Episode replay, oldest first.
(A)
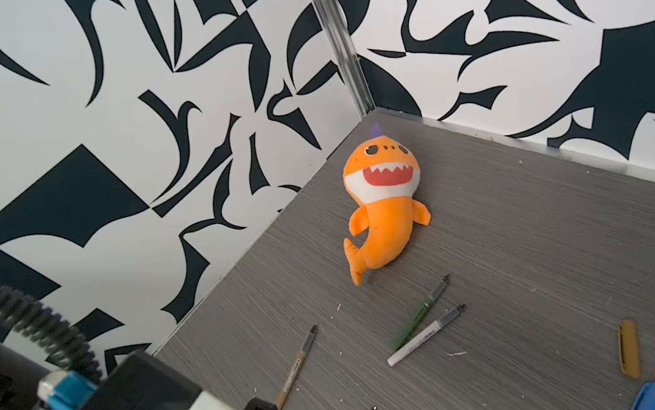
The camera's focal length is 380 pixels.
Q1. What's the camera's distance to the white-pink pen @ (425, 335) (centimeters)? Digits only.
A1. 48.1

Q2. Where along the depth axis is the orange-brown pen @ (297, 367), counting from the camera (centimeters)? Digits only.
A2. 53.7

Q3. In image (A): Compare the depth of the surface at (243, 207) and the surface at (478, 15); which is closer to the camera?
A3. surface at (478, 15)

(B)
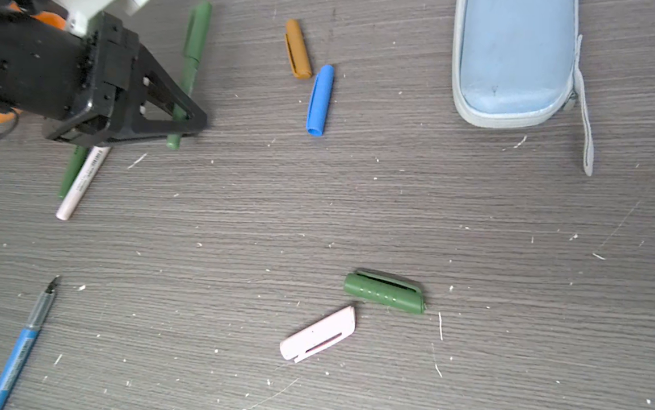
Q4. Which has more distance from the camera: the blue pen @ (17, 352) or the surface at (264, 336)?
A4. blue pen @ (17, 352)

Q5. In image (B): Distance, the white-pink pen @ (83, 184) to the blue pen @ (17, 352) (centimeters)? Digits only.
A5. 14.6

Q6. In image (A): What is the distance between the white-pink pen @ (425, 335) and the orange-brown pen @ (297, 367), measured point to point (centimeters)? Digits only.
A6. 18.5

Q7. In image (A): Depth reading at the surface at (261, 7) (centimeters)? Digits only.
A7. 69.4

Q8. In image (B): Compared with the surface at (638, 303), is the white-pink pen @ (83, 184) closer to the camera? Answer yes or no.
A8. No

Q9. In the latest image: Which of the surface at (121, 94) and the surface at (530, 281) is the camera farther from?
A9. surface at (121, 94)

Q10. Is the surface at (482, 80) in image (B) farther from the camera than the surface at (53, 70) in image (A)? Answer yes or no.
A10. No

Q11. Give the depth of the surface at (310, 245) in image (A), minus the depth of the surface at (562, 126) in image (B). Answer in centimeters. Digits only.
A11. 42.1

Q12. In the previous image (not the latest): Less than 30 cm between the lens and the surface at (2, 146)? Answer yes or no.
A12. No

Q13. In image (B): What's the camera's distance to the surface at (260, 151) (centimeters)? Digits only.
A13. 34.2

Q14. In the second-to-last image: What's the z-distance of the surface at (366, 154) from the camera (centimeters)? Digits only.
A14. 60.1

